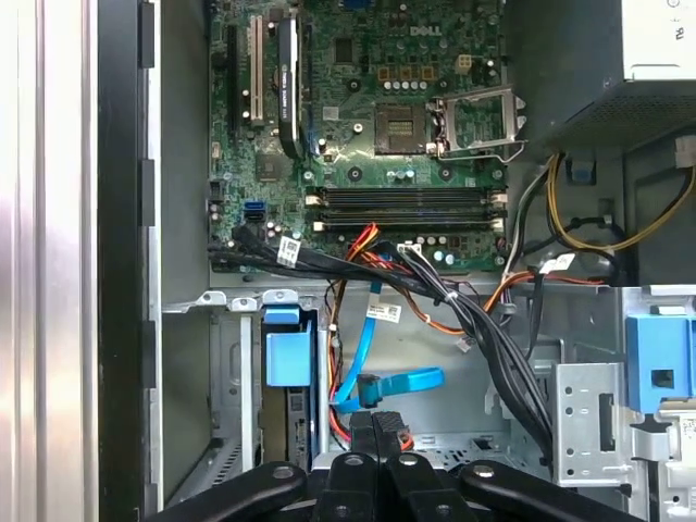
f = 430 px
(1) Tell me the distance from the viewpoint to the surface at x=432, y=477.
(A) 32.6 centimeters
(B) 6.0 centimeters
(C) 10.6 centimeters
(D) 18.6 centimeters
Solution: C
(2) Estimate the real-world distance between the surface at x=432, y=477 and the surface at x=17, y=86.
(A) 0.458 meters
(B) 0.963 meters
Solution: A
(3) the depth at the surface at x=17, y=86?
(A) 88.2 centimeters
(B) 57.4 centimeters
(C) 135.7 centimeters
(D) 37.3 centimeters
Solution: D
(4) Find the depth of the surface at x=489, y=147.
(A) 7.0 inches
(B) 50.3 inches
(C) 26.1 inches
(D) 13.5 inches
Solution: D
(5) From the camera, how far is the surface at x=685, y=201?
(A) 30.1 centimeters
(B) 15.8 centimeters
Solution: A
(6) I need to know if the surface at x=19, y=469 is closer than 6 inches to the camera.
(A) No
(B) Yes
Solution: A
